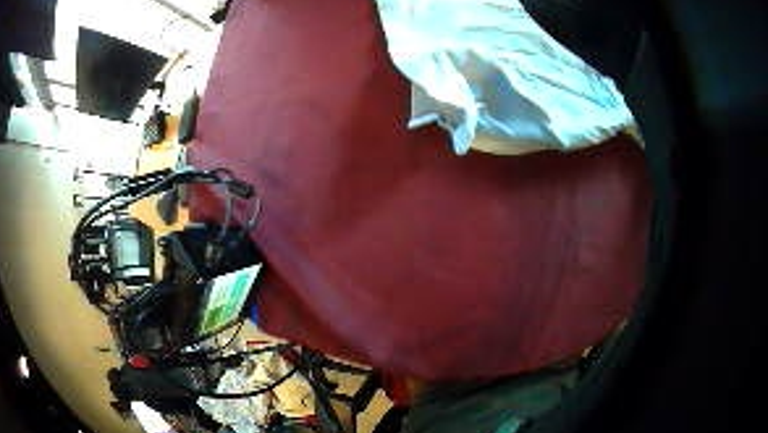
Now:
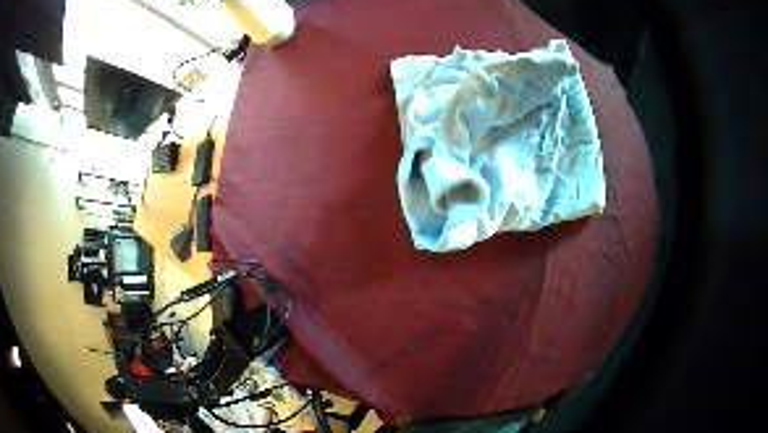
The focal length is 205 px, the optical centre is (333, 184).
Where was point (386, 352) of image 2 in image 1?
[390, 279]
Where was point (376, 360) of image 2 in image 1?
[377, 293]
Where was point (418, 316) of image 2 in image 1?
[426, 215]
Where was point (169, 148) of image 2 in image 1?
[158, 116]
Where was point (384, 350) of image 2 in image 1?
[386, 275]
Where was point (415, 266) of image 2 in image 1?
[413, 147]
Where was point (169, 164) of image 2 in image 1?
[158, 132]
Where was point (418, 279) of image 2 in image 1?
[419, 163]
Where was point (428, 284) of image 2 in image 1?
[433, 168]
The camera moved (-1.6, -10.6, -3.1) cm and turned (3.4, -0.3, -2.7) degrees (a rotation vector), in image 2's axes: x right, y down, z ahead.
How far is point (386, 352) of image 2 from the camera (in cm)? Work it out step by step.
Match in image 1: (390, 279)
Lens distortion: too large to triangulate
Depth ≈ 19.7 cm
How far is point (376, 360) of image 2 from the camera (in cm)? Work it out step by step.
Match in image 1: (377, 293)
Lens distortion: too large to triangulate
Depth ≈ 20.0 cm
